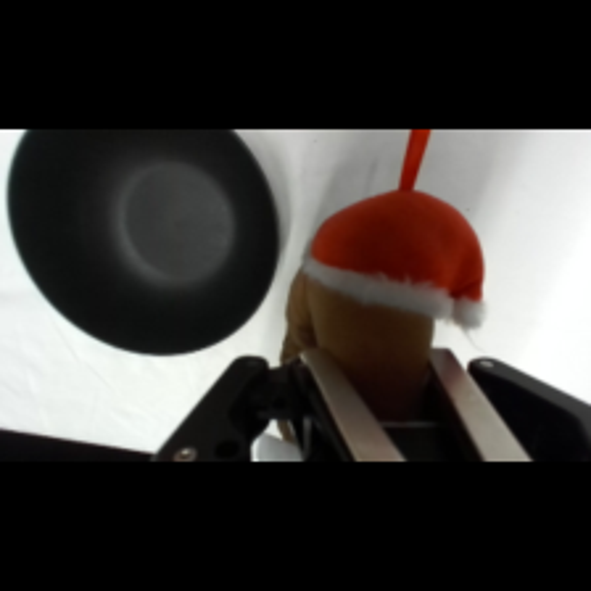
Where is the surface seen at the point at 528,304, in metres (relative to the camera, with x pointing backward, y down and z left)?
(-0.279, 0.005, -0.203)

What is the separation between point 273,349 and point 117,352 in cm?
14.9

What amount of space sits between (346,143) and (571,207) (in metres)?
0.184

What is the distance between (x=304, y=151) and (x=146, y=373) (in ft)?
0.817

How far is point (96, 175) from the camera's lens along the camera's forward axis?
9.01 inches

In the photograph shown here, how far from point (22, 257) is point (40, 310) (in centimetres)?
10.1

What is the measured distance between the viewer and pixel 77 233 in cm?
23.8

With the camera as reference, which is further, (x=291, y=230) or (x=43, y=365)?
(x=43, y=365)

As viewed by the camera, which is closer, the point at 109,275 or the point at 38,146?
the point at 38,146

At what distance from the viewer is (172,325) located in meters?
0.252

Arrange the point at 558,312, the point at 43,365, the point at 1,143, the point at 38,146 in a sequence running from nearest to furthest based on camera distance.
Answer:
the point at 38,146 → the point at 1,143 → the point at 558,312 → the point at 43,365

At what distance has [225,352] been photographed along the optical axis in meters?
0.301

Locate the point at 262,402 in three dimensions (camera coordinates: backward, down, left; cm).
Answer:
(-10.5, 3.4, 1.1)

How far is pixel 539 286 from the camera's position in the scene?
273 millimetres

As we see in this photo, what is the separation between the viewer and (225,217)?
25.6cm

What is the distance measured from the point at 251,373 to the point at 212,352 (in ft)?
0.675

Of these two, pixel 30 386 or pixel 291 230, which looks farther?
pixel 30 386

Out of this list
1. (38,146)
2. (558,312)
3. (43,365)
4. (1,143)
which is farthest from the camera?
(43,365)

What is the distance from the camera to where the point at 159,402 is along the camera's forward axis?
1.054 ft

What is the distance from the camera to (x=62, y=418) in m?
0.330

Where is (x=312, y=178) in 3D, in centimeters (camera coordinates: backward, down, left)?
(-24.8, -9.5, -1.2)

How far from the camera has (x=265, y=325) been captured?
0.291 metres

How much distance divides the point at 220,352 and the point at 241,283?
0.084 metres
